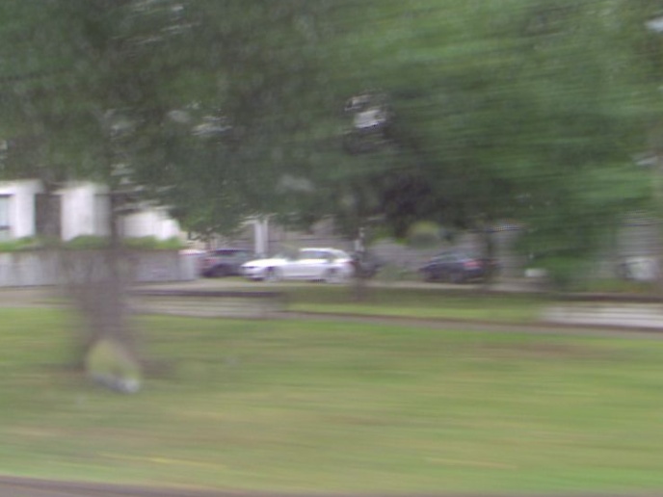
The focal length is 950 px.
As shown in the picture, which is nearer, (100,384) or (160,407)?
(160,407)

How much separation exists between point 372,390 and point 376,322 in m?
7.45

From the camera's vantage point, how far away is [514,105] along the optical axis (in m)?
11.2

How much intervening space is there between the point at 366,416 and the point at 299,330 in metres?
6.74

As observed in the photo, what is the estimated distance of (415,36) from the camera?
6.73m

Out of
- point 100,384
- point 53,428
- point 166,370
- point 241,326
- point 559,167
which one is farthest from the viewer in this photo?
point 241,326

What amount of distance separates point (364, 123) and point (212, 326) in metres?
9.42

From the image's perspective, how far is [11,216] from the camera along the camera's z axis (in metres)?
36.9

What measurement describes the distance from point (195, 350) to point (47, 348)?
6.88ft

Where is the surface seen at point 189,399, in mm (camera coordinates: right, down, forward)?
(-1275, 1300, 8339)

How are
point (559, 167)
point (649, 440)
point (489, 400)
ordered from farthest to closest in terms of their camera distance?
point (559, 167) > point (489, 400) > point (649, 440)

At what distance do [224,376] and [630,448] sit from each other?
463cm

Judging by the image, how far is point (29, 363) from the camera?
406 inches

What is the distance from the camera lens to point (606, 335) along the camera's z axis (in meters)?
14.6

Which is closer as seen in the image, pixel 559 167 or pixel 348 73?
pixel 348 73

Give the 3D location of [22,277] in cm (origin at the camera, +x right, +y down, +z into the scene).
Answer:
(-1143, 102, 3385)

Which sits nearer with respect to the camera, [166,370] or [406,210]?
[166,370]

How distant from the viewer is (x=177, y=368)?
33.6 ft

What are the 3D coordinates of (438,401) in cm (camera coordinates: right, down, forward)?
(91, 129, 845)

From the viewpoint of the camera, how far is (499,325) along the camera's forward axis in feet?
54.0

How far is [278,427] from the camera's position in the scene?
6770 mm

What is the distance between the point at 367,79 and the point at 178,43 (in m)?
1.68

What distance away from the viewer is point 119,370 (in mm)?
9893
